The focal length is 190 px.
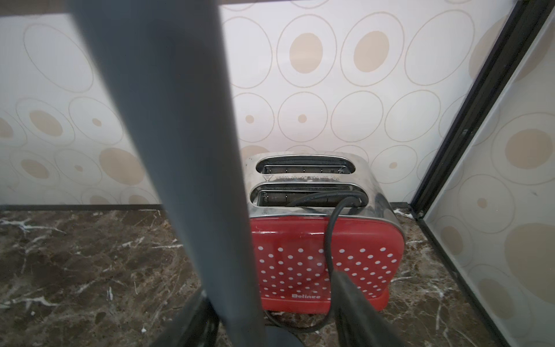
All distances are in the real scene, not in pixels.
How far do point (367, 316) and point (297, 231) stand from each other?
160 mm

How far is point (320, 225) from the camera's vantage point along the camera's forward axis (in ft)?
0.722

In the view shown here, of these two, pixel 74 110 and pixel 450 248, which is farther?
pixel 450 248

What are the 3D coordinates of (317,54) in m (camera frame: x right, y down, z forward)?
(0.072, -0.192, 0.340)

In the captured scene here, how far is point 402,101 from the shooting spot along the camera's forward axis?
0.380 m

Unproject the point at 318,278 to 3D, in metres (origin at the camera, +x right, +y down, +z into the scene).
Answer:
(0.056, 0.131, 0.257)

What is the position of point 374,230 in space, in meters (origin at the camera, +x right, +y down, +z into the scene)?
(0.112, 0.062, 0.220)

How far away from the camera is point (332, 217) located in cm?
21.1

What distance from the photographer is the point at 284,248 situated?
0.748 feet

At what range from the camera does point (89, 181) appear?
514mm

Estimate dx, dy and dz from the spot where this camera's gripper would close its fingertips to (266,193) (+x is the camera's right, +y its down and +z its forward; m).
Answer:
(-0.014, -0.024, 0.161)

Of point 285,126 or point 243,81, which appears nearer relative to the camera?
point 243,81

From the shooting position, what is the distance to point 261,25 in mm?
318

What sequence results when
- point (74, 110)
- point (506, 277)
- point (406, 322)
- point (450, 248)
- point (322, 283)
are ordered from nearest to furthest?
1. point (322, 283)
2. point (406, 322)
3. point (506, 277)
4. point (74, 110)
5. point (450, 248)

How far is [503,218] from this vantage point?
1.102 ft

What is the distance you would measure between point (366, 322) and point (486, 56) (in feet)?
1.596

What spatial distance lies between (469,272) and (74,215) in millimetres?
923

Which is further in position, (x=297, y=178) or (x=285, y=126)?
(x=285, y=126)

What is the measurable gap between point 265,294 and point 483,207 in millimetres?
434

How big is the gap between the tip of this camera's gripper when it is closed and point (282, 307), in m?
0.263

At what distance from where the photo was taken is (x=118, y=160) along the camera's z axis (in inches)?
18.79

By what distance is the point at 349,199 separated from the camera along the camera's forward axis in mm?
220

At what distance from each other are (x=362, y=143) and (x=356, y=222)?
0.263 metres

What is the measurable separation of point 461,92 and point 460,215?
23.9 centimetres

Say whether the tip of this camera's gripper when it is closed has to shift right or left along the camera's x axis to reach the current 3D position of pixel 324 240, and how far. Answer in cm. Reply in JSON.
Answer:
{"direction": "right", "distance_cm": 5.3}

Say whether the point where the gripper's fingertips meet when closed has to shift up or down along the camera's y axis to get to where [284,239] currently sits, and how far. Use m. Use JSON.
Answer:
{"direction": "down", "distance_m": 0.021}

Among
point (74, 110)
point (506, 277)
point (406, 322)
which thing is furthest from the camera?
point (74, 110)
